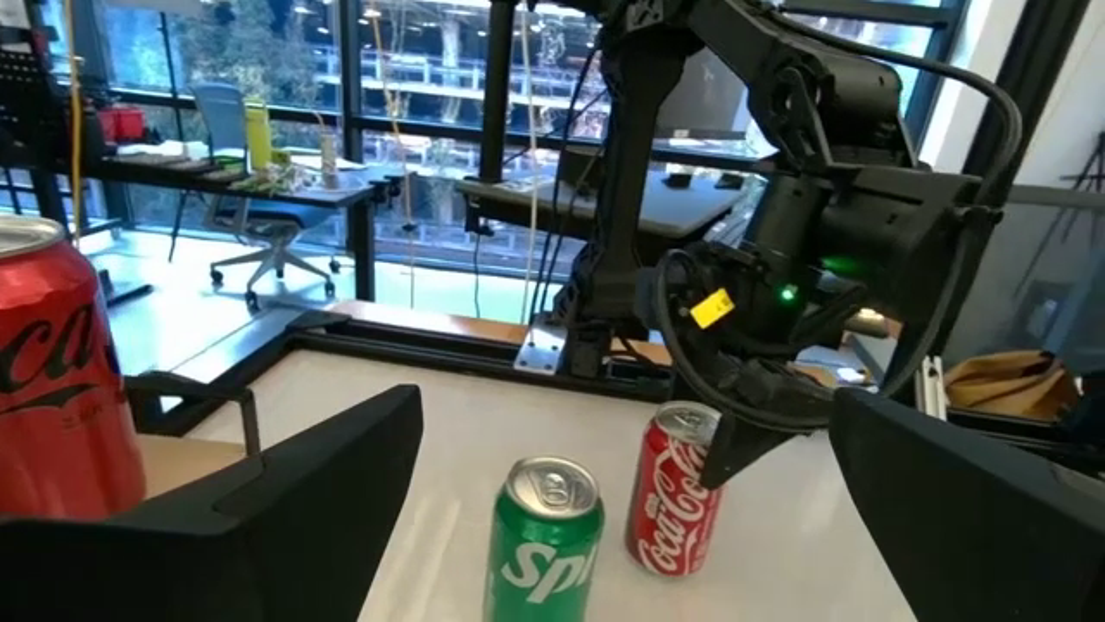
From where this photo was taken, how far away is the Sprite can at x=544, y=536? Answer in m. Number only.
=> 0.296
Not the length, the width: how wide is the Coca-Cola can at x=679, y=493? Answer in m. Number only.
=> 0.061
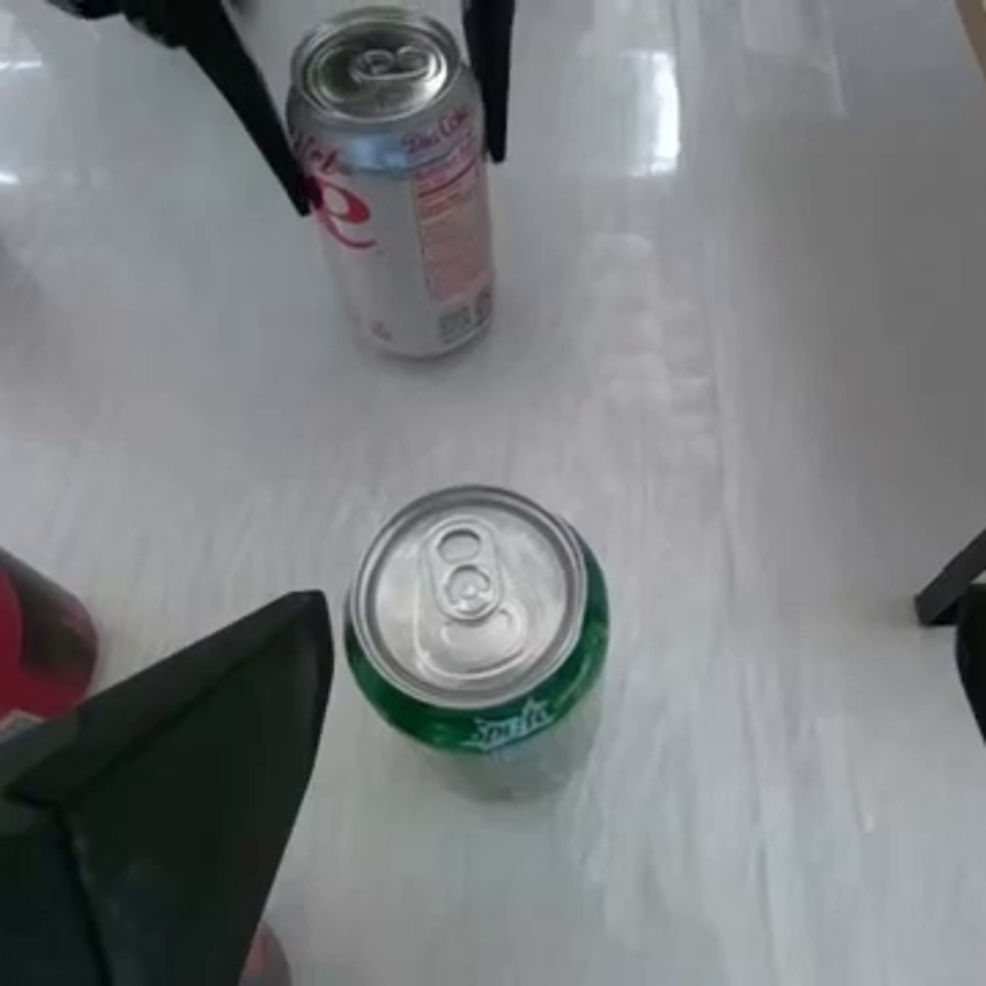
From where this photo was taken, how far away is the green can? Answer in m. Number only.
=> 0.204
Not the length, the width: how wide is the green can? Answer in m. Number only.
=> 0.061
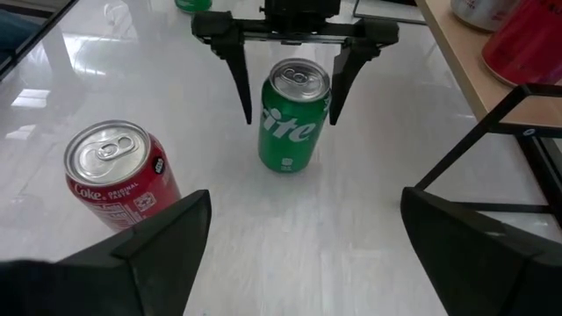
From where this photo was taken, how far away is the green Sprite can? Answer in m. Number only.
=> 0.255
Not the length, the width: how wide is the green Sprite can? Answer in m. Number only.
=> 0.062
